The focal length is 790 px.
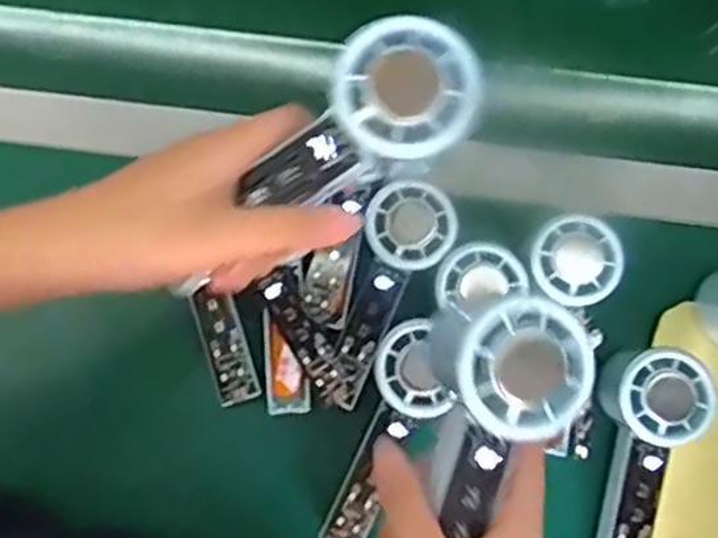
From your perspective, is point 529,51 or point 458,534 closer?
point 458,534

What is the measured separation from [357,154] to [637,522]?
31.7 centimetres

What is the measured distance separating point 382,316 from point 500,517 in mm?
192

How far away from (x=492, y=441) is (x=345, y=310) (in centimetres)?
19.6

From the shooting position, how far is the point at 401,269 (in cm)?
51.4

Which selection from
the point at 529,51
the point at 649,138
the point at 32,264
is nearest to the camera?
the point at 32,264

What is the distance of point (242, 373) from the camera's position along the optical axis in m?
0.52

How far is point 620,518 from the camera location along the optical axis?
1.643ft

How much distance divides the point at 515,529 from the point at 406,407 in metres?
0.16

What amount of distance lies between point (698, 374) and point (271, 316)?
0.27 m

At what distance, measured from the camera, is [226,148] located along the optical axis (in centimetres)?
32.5

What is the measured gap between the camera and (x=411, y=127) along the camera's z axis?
1.023ft

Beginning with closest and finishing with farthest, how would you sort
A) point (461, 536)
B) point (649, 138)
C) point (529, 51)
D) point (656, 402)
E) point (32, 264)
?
1. point (32, 264)
2. point (461, 536)
3. point (656, 402)
4. point (649, 138)
5. point (529, 51)

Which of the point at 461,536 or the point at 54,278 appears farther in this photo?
the point at 461,536

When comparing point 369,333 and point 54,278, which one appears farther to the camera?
point 369,333

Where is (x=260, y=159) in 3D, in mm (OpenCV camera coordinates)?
(-41, -46, 327)

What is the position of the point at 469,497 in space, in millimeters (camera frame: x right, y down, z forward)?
(46, 95, 341)

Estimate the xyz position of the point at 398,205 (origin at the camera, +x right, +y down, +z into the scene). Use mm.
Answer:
(25, -41, 506)

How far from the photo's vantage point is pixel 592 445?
0.53 metres

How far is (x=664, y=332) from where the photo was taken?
0.54 meters

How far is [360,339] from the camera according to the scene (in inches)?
20.24

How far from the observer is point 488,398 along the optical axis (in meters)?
0.33

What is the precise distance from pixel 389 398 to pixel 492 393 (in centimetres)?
17.4
